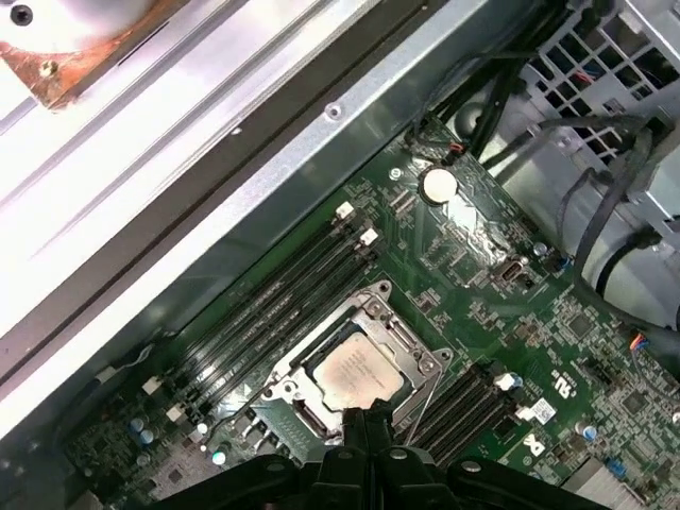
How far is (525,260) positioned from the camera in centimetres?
24.9

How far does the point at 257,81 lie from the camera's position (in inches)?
11.02

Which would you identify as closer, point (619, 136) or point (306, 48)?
point (619, 136)

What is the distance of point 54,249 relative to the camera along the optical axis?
0.27m

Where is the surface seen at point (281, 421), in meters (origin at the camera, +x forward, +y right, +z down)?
(0.254, -0.035, 0.097)

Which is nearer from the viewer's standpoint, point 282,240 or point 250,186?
point 250,186

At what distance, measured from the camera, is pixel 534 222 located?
0.848 ft

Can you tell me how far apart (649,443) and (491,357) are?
0.11 meters

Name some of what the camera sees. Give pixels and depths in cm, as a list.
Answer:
- case wall [267, 159]: 10.6 cm
- cpu [356, 372]: 24.8 cm

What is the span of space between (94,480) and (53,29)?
0.900ft

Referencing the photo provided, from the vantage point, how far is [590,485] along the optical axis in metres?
0.25

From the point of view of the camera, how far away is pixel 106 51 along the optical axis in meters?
0.27

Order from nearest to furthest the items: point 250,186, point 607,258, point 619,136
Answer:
point 250,186 → point 619,136 → point 607,258

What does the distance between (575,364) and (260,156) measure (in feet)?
0.80

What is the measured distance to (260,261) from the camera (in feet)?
0.84

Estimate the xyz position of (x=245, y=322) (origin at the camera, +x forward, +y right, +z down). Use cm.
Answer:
(25.3, -5.6, 3.7)

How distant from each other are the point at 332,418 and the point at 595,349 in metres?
0.17

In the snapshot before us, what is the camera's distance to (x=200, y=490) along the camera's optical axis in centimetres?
9.1
